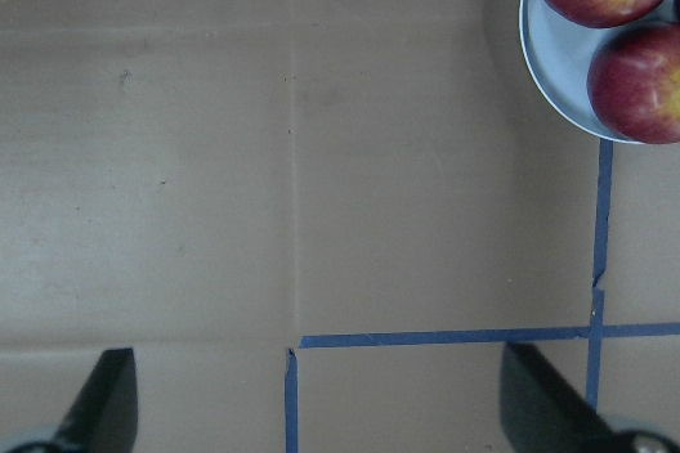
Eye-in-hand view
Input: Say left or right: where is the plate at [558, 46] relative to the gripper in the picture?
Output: right
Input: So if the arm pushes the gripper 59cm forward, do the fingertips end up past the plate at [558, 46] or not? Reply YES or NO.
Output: YES
